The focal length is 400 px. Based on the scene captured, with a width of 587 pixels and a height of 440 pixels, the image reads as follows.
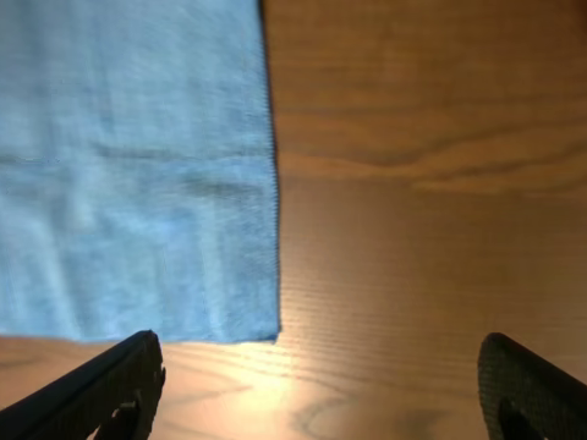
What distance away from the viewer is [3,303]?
362 mm

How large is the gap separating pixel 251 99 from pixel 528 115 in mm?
188

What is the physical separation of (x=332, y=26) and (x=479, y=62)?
100mm

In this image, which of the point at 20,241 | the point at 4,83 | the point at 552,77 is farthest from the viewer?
the point at 20,241

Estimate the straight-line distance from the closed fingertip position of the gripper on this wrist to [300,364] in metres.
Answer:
0.25

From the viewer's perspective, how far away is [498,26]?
24.3 centimetres

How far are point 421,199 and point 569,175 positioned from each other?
0.10 meters

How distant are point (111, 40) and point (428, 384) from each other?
1.157 ft

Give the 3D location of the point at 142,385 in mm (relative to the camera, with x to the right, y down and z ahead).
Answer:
(-33, 36, 87)

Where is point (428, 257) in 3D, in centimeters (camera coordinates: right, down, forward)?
(9.9, 2.7, 28.6)

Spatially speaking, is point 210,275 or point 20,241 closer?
point 210,275

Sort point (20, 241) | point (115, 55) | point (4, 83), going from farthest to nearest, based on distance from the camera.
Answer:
point (20, 241) > point (4, 83) > point (115, 55)

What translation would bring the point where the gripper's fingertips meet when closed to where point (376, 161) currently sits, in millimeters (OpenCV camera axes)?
(53, -75, 182)

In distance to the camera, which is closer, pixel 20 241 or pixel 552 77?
pixel 552 77

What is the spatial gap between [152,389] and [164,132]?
9.39 inches

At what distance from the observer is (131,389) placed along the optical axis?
0.08m

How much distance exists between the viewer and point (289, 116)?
0.920 feet

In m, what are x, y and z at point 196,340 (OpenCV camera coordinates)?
(-0.081, 0.101, 0.338)

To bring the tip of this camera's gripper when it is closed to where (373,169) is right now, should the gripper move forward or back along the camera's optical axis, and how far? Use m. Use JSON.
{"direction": "forward", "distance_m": 0.184}

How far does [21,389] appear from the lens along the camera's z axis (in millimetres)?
384

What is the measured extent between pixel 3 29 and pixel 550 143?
39.8cm

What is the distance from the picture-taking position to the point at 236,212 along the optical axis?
30.3 centimetres

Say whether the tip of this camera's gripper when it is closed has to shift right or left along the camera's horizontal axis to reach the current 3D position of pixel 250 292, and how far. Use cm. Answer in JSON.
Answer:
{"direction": "left", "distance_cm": 3.9}

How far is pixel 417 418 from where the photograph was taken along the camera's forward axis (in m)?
0.32

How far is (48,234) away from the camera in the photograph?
337 millimetres

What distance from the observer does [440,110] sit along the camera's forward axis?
261 millimetres

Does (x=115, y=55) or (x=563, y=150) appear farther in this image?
(x=115, y=55)
